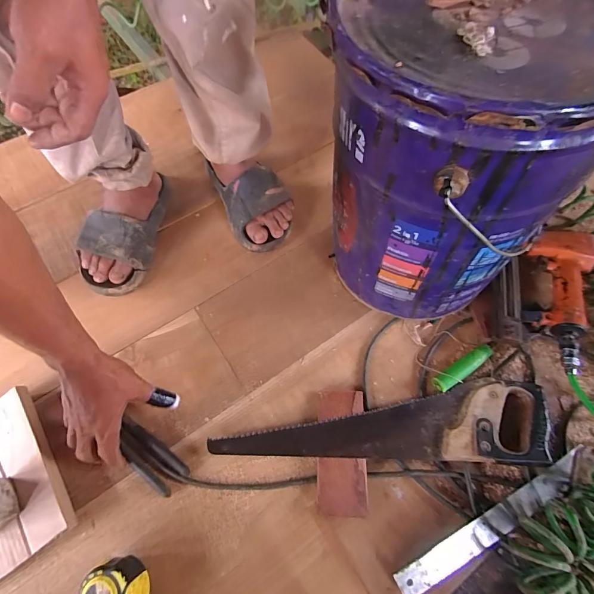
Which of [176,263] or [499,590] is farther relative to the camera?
[176,263]

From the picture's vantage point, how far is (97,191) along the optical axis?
0.677 meters

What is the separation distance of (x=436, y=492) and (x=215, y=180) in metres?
0.618

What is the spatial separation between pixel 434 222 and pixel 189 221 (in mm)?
472

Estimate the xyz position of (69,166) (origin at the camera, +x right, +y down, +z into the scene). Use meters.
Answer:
(-0.324, -0.187, 0.495)

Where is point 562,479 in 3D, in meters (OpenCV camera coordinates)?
(0.342, 0.236, 0.448)

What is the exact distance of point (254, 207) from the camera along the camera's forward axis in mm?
610

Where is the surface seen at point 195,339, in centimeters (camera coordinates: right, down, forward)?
(-16.4, 6.9, 56.2)

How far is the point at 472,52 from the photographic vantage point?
0.919 feet

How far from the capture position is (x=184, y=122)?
0.761 metres

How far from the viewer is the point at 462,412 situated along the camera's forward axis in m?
0.487

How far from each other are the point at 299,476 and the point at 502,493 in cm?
27.1

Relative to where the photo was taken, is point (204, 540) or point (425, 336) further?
point (425, 336)

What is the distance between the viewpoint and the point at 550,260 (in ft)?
1.880

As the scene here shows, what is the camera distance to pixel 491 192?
0.293 m

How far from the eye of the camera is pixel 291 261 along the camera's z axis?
0.621 meters

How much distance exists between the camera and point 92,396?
401mm

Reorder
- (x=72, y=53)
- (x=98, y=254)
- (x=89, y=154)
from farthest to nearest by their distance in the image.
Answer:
(x=98, y=254) → (x=89, y=154) → (x=72, y=53)

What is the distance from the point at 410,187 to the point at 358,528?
421 mm

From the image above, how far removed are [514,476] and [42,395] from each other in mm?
676

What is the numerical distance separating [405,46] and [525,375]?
1.586 feet

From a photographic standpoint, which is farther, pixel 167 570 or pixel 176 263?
pixel 176 263

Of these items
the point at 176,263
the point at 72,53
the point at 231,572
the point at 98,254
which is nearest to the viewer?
the point at 72,53
